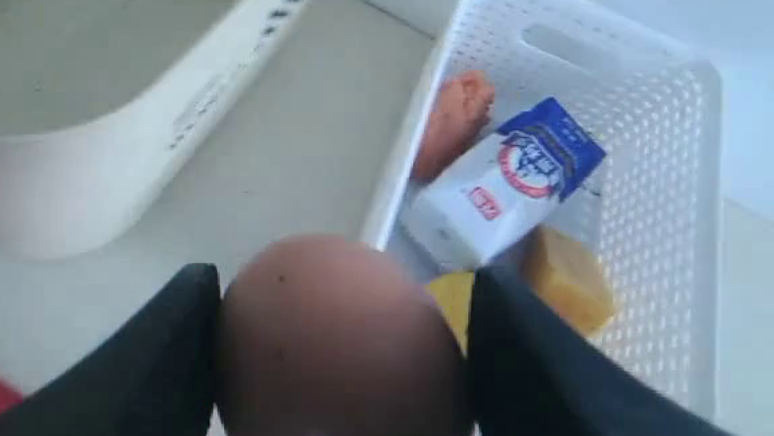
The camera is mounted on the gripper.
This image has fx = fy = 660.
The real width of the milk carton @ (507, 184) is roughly 2.0 in.
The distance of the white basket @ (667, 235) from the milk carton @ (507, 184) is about 3.1 in.
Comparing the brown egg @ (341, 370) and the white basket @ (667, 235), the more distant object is the white basket.
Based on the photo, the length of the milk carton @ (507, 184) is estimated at 4.3 in.
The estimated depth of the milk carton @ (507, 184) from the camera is 12.9 in.
